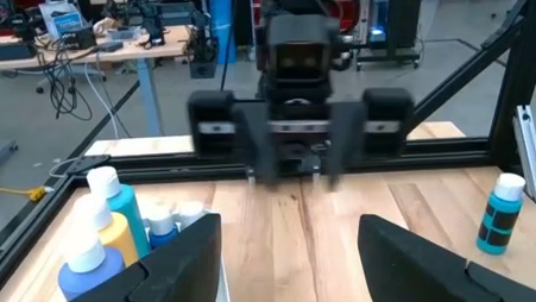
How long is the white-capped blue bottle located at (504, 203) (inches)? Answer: 4.1 in
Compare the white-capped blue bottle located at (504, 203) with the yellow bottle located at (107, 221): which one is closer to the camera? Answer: the yellow bottle
